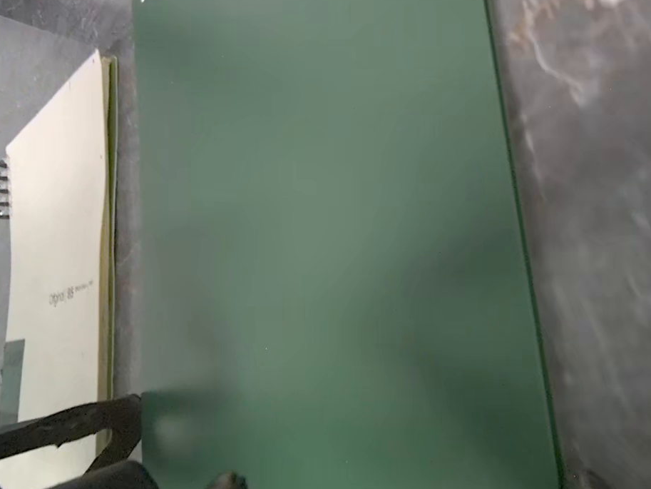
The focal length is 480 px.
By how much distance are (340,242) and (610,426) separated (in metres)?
0.08

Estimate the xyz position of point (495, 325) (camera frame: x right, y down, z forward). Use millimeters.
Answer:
(40, 17, 106)

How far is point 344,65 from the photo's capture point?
14.8 cm

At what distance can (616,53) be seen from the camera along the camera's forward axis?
3.48 inches

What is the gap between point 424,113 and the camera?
12.4cm

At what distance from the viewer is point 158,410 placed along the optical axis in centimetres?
22.2

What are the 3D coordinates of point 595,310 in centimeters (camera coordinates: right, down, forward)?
(5.5, 1.3, 9.0)

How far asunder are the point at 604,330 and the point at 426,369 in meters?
0.04

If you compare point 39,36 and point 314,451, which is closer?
point 314,451

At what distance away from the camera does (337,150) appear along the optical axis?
0.15 meters

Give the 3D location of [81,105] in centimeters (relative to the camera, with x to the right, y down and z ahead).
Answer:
(-13.8, -7.6, 30.3)

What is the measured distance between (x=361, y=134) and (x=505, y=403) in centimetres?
8.0

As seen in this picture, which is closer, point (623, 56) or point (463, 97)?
point (623, 56)

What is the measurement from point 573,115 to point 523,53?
0.77 inches

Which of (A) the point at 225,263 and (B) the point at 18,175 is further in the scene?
(B) the point at 18,175

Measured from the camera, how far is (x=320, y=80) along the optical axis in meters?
0.16

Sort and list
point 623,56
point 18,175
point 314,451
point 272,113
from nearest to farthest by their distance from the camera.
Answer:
point 623,56 → point 314,451 → point 272,113 → point 18,175

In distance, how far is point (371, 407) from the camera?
13.3cm

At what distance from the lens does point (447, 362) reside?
0.12m

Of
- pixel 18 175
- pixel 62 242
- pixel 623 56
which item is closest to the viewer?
pixel 623 56

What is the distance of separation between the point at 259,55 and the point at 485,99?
0.10m

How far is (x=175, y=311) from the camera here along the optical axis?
219 mm
